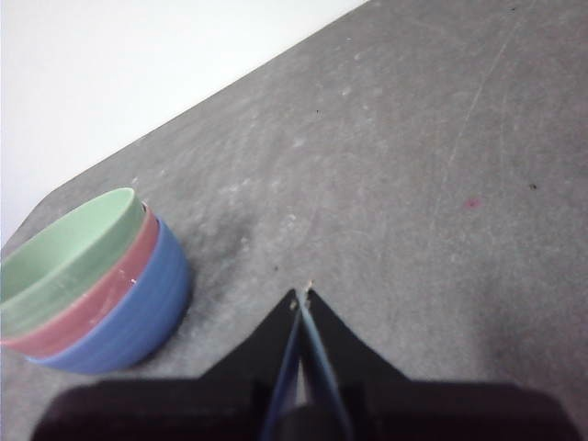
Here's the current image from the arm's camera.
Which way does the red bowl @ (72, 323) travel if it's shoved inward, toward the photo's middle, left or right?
right
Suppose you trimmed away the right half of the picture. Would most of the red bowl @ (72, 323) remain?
yes
